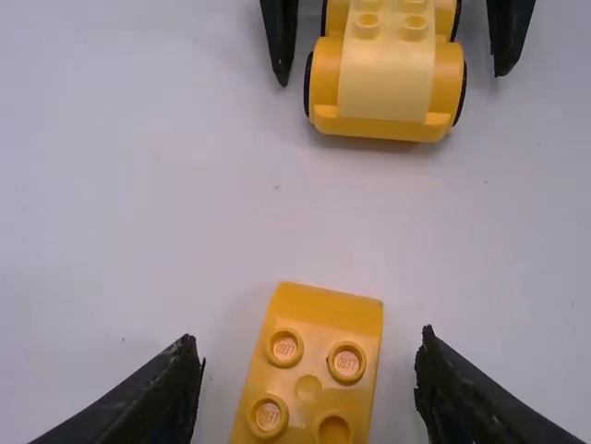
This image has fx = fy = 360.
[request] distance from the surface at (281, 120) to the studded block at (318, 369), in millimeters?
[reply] 111 millimeters
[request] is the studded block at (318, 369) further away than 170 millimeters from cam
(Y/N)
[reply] N
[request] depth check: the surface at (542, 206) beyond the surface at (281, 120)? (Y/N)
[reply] N
